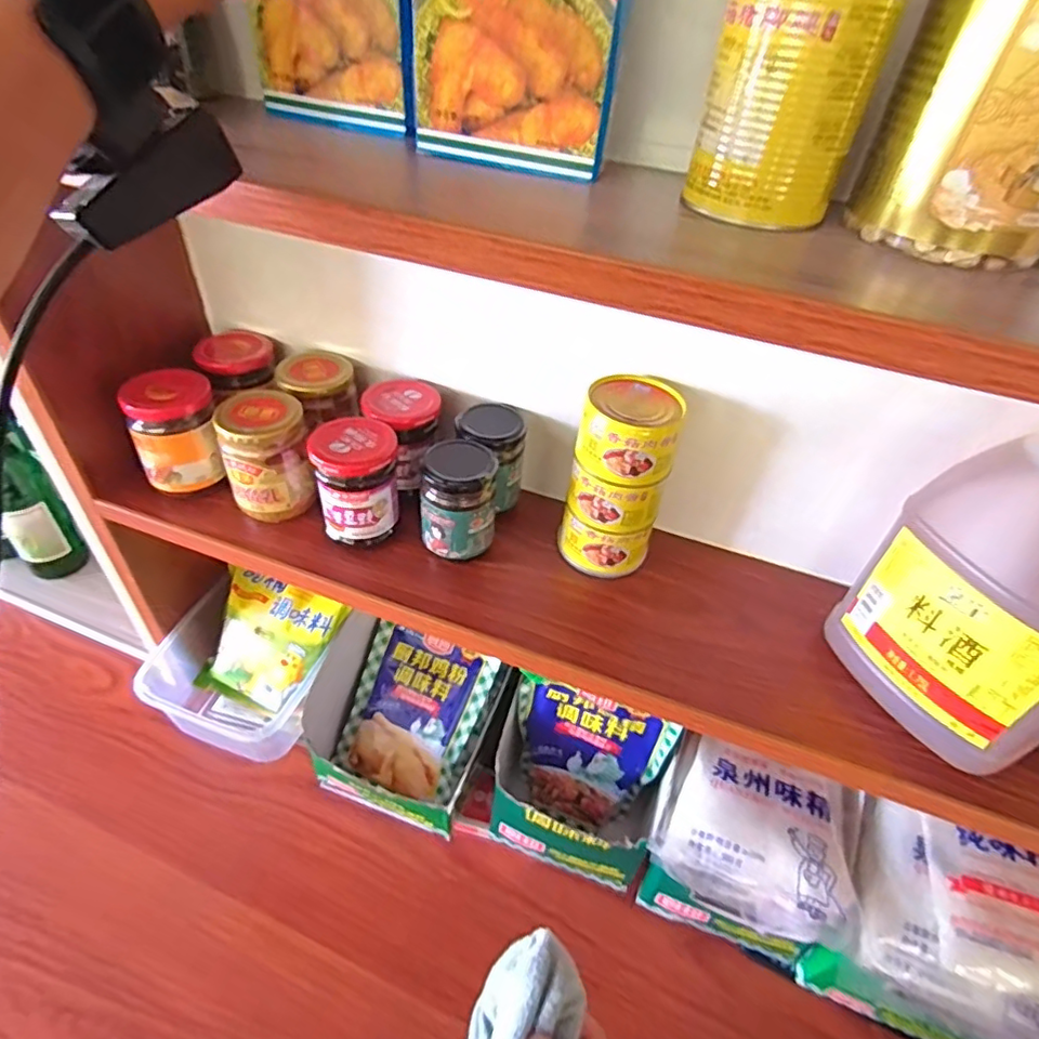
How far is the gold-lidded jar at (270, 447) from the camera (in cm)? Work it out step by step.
Opposite edges: (250, 389), (278, 522)
Real size: about 11.2 cm
Apparent size = sqrt((278 - 250)^2 + (522 - 389)^2) = 136 px
Focal length: about 610 px
Distance = focal length * real size / apparent size = 610 * 11.2 / 136 = 50.2 cm
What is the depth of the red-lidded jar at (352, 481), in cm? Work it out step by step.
Opposite edges: (354, 416), (354, 546)
Real size: about 10.4 cm
Apparent size = 546 - 416 = 130 px
Distance = focal length * real size / apparent size = 610 * 10.4 / 130 = 48.8 cm
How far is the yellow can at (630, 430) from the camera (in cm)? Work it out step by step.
Opposite edges: (578, 429), (682, 428)
Real size: about 7.6 cm
Apparent size = sqrt((682 - 578)^2 + (429 - 428)^2) = 104 px
Distance = focal length * real size / apparent size = 610 * 7.6 / 104 = 44.6 cm
